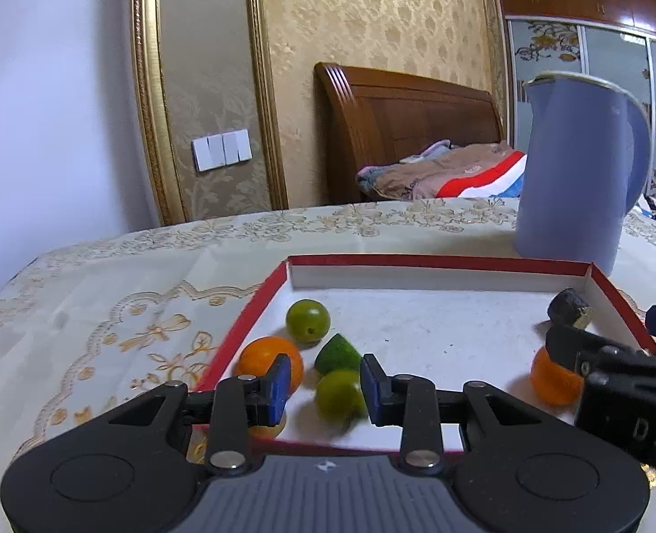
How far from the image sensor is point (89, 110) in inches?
24.39

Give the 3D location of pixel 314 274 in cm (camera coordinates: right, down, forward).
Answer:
(-1.3, 0.8, 31.7)

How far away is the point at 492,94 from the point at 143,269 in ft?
9.147

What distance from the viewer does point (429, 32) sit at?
57.50 inches

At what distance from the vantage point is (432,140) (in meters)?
1.472

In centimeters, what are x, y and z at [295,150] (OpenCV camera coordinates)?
(-10.8, -39.5, 107.7)

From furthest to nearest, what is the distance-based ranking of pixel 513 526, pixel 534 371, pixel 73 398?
1. pixel 73 398
2. pixel 534 371
3. pixel 513 526

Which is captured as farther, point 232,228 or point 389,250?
point 232,228

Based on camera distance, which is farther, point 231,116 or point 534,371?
point 231,116

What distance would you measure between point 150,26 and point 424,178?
92.2cm

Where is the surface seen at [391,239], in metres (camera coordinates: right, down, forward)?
(0.082, -0.035, 0.426)

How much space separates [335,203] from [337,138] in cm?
24.4

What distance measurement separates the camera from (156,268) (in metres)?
0.408

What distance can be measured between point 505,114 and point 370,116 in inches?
84.30

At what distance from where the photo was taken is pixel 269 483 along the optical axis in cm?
5.2

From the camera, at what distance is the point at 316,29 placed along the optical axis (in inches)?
38.90

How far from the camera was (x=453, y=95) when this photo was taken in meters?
1.620

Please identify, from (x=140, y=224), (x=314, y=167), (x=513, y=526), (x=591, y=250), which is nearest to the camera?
(x=513, y=526)

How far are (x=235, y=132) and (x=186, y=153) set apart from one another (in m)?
0.157

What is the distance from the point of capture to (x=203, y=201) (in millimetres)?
859

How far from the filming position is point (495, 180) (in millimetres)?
1151

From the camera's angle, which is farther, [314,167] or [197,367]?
[314,167]

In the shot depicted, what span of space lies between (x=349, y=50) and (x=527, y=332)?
4.200 feet
